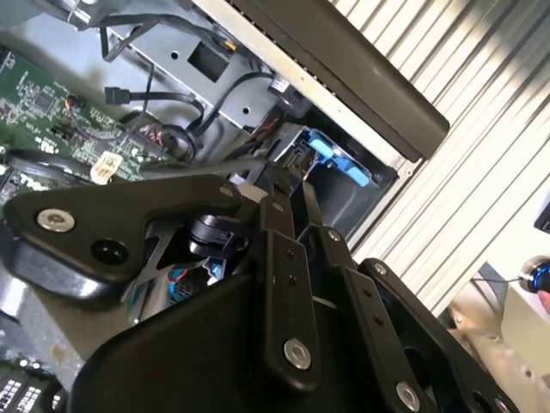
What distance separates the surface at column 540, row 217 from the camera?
around 59.4 cm
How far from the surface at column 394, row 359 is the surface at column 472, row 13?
around 41.9 cm
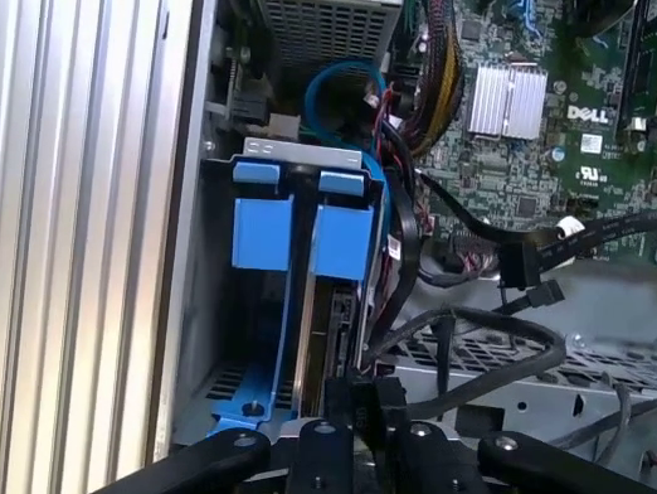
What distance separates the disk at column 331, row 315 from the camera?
around 19.4 cm
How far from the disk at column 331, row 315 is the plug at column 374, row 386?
around 4.6 cm
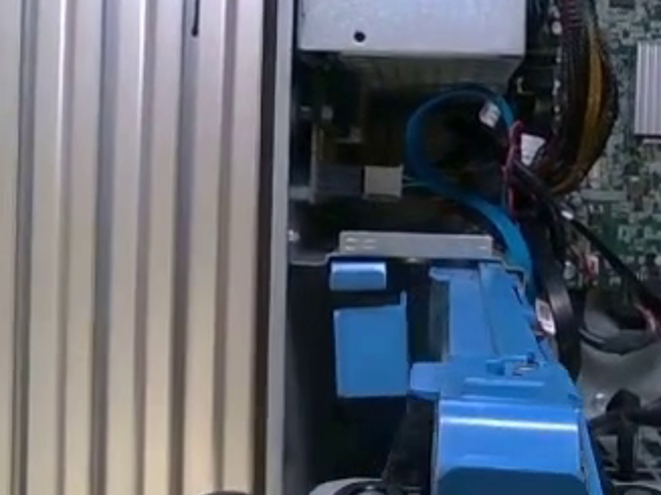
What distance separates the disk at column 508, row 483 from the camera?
around 10.3 cm
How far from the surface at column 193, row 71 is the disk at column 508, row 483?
around 32.4 cm
